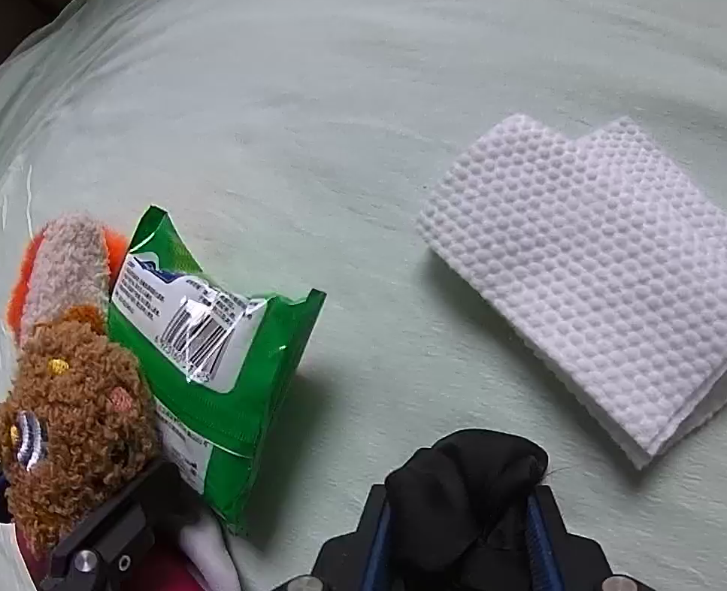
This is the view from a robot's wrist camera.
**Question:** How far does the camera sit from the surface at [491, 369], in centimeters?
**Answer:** 11.9

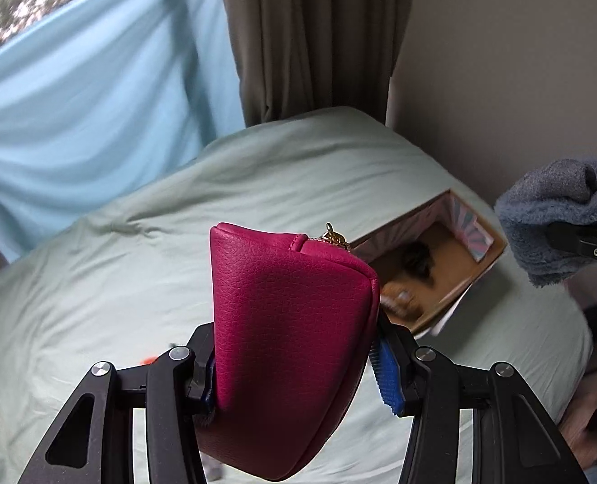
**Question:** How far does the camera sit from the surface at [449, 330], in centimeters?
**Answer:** 41.6

